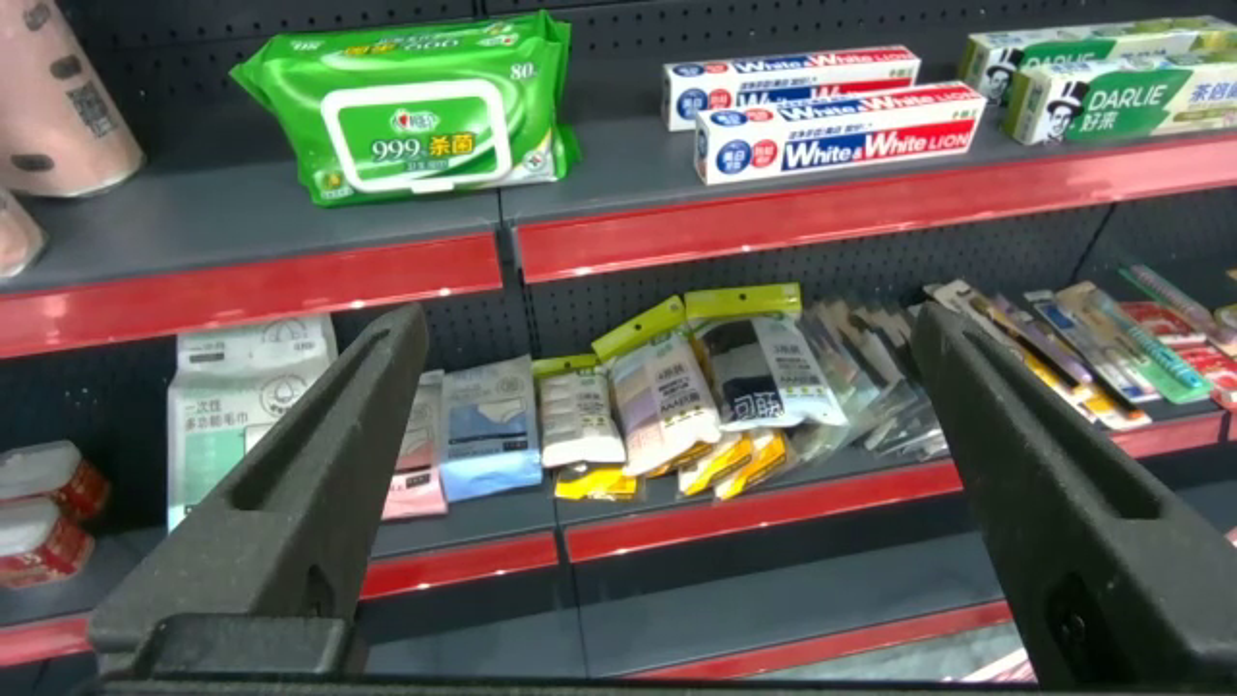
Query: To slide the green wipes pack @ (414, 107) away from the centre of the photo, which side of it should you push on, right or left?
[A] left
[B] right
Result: [B] right
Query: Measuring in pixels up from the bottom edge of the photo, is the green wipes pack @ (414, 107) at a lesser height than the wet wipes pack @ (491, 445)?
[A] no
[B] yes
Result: [A] no
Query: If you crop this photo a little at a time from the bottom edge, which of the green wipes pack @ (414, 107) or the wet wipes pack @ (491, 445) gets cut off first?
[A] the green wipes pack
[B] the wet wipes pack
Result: [B] the wet wipes pack
